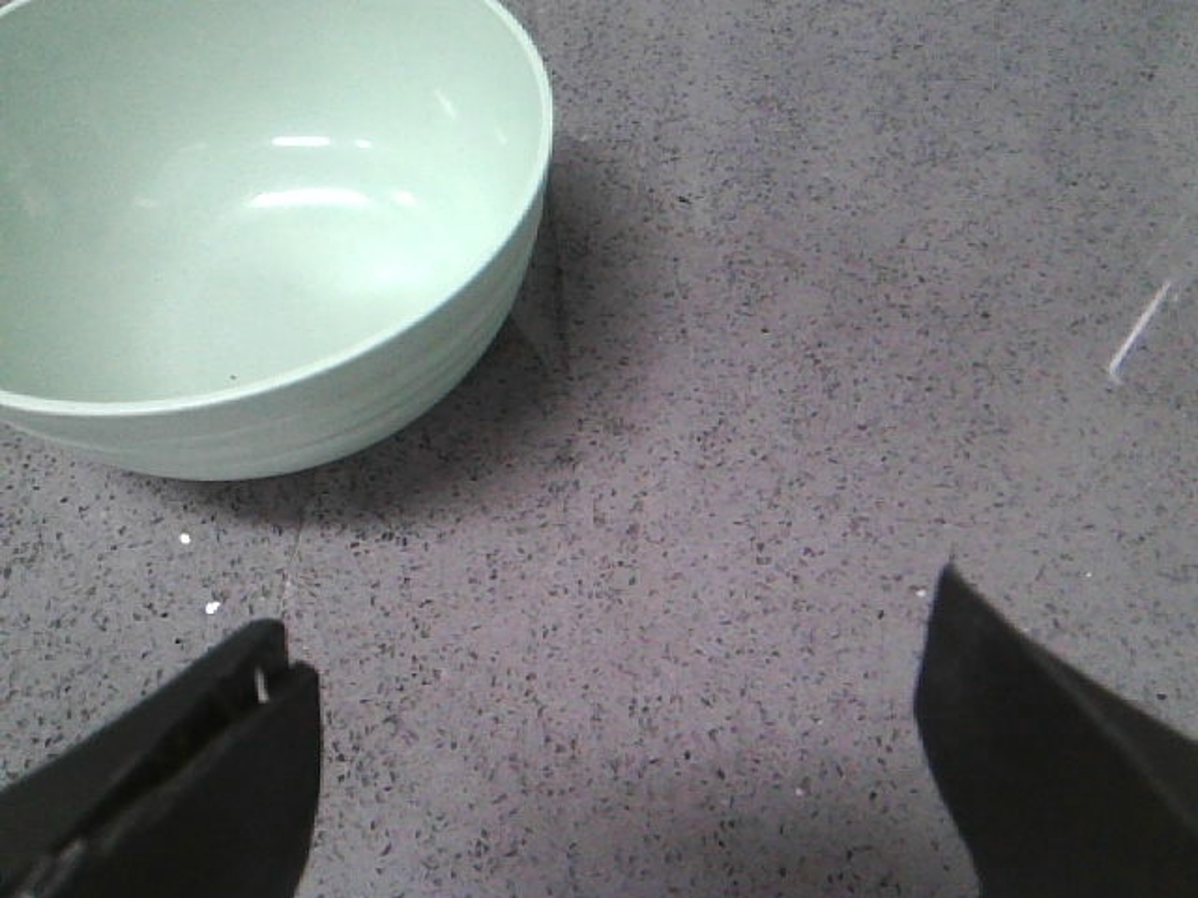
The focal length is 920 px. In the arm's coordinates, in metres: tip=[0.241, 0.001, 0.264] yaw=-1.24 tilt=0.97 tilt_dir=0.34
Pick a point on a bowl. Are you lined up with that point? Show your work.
Bowl: at (272, 201)
Spot straight below the gripper: (630, 884)
Gap right in the image: about -0.128 m
Gap up in the image: about 0.234 m
Image right, in the arm's axes = (cos(yaw), sin(yaw)) = (cos(-1.24), sin(-1.24)) = (0.325, -0.946)
Image up, in the arm's axes = (-sin(yaw), cos(yaw)) = (0.946, 0.325)
Move = gap right * image right + gap up * image up = -0.128 * (0.325, -0.946) + 0.234 * (0.946, 0.325) = (0.180, 0.197) m
New position = tip + move = (0.241, 0.001) + (0.180, 0.197) = (0.421, 0.198) m
Distance to move = sqrt(0.180^2 + 0.197^2) = 0.267 m
Lined up (within 0.02 m)? 0.267 >= 0.02, so no
